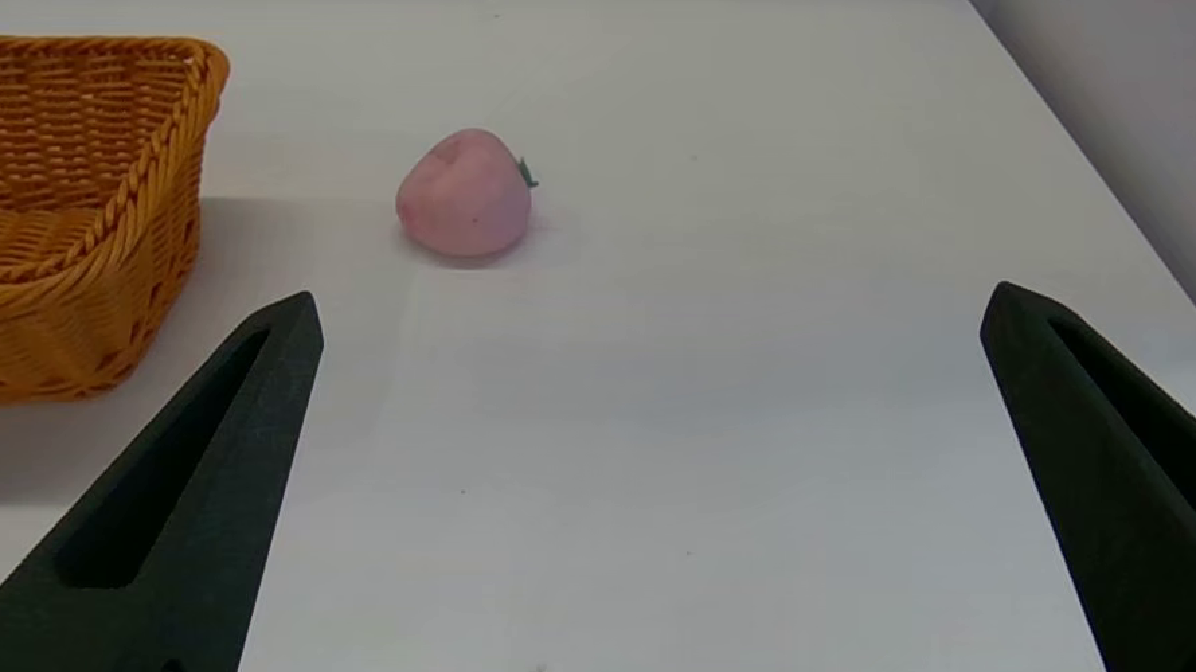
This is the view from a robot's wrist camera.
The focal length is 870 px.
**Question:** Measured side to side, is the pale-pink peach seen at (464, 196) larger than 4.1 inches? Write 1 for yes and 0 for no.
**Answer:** 0

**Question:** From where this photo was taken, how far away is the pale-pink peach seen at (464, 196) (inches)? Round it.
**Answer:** Roughly 16 inches.

